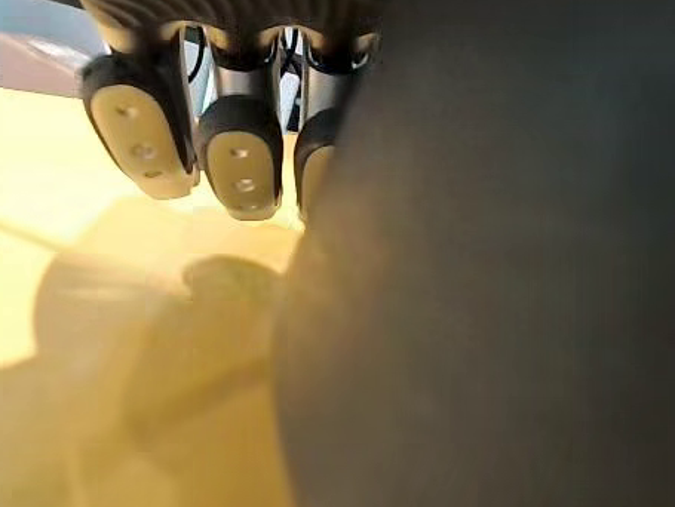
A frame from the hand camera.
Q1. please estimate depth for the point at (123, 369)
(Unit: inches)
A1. 4 in

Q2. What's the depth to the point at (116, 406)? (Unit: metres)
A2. 0.09 m

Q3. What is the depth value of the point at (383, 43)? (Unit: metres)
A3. 0.06 m

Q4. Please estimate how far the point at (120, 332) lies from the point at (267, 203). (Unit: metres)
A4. 0.05 m

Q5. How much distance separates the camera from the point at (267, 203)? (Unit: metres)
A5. 0.12 m

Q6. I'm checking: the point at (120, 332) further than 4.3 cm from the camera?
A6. Yep

